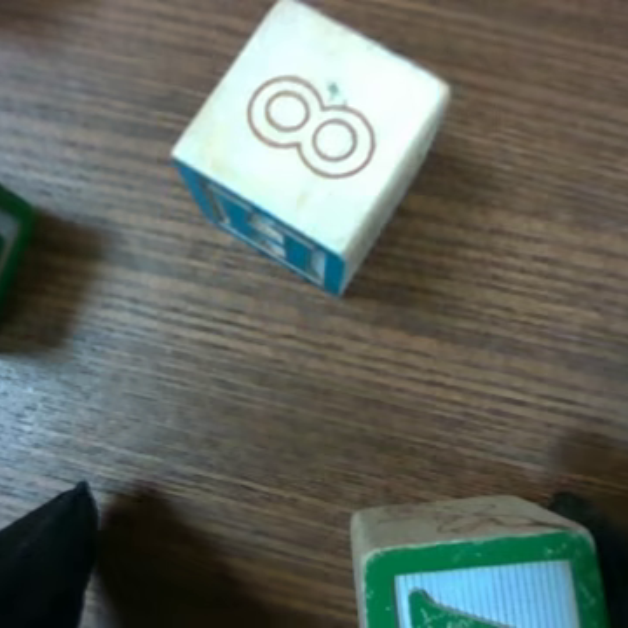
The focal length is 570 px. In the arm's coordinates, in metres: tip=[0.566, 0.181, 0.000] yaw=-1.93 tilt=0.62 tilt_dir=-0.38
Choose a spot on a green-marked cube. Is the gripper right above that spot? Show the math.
Green-marked cube: pixel (470, 564)
Going straight down, the gripper lands at: (317, 512)
Offset right in the picture ≈ 0.019 m
Offset up in the picture ≈ -0.002 m
Picture right, in the arm's axes = (cos(yaw), sin(yaw)) = (cos(-1.93), sin(-1.93)) = (-0.352, -0.936)
Picture up, in the arm's axes = (-sin(yaw), cos(yaw)) = (0.936, -0.352)
Move = offset right × picture right + offset up × picture up = 0.019 × (-0.352, -0.936) + (-0.002) × (0.936, -0.352) = (-0.009, -0.017) m
New position = tip + move = (0.566, 0.181) + (-0.009, -0.017) = (0.557, 0.164) m
Length of the move = √((-0.009)² + (-0.017)²) = 0.019 m
Lined up (within 0.02 m)? 0.019 < 0.02, so yes
